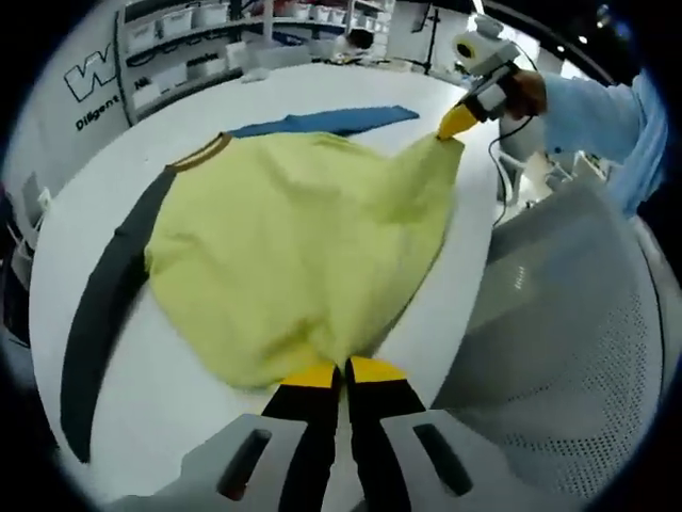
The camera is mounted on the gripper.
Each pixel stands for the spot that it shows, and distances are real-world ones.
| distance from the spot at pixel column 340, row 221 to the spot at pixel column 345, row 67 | 127.7 cm |
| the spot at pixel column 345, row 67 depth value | 96.6 cm |
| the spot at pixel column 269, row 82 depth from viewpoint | 64.9 cm |
